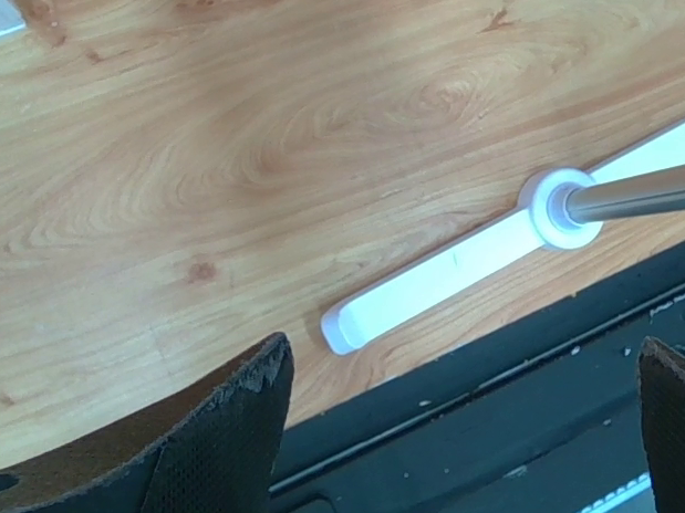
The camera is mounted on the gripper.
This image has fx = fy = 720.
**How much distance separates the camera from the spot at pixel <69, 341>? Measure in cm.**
46.2 cm

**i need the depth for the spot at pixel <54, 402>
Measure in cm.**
46.3 cm

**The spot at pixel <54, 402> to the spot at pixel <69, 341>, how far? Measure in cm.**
3.8 cm

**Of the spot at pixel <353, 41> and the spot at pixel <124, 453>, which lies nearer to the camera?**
the spot at pixel <124, 453>

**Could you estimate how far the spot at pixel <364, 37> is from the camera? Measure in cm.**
48.1 cm

